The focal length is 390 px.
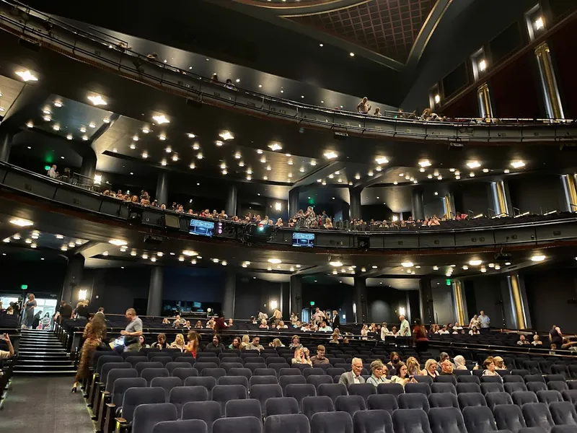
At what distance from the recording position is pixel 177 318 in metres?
16.2

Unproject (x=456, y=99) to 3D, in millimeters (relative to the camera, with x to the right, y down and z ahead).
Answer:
(11017, -7667, 25328)

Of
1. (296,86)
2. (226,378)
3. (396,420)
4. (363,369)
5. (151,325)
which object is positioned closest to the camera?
(396,420)

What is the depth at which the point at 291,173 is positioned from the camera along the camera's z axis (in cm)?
2395

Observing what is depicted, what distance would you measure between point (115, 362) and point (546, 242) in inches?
659

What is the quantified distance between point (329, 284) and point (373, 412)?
2615 cm

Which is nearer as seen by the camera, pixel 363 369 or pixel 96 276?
pixel 363 369

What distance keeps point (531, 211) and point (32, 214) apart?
24790 mm

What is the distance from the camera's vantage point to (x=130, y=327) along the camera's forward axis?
7746 millimetres

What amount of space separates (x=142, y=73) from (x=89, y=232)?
7125mm

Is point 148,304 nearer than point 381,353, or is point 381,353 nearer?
point 381,353

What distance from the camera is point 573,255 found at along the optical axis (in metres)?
16.8

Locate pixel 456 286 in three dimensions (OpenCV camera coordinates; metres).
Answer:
(11.22, 4.71, 25.91)

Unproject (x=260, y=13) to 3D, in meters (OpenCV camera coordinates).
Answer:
(-1.54, -11.27, 21.48)

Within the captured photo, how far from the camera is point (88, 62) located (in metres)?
11.3

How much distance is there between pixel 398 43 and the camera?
25.1m

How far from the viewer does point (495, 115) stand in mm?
22984

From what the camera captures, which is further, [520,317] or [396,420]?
[520,317]

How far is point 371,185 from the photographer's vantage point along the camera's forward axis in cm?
2500

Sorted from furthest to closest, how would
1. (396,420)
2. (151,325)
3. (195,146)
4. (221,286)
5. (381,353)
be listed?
(221,286)
(195,146)
(151,325)
(381,353)
(396,420)

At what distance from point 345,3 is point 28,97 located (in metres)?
17.1

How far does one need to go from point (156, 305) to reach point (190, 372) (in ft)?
55.8

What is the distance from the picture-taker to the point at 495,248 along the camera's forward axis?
17203 millimetres
